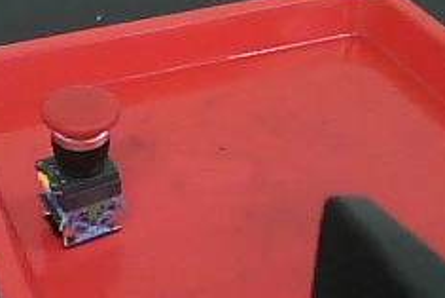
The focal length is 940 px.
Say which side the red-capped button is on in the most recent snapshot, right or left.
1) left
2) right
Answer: 1)
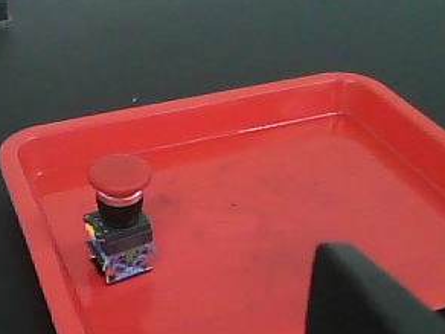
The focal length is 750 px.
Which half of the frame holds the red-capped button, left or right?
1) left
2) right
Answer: 1)
